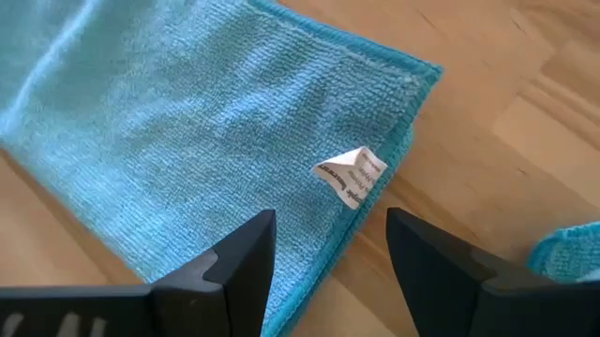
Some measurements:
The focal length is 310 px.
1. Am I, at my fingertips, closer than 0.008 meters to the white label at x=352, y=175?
No.
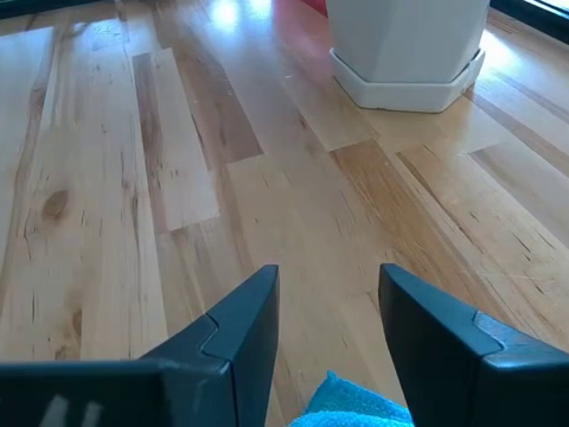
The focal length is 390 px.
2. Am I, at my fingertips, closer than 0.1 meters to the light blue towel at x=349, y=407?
Yes.
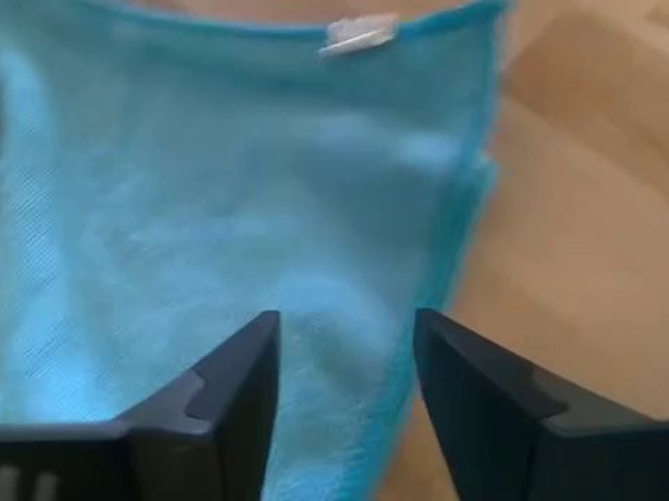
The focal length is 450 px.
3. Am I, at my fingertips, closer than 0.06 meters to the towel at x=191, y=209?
No.
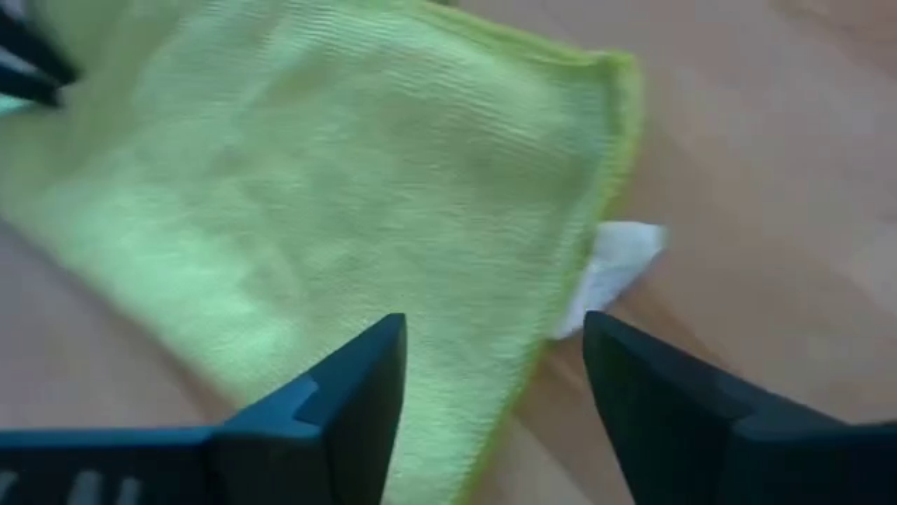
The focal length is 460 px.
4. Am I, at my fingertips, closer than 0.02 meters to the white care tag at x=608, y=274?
No.
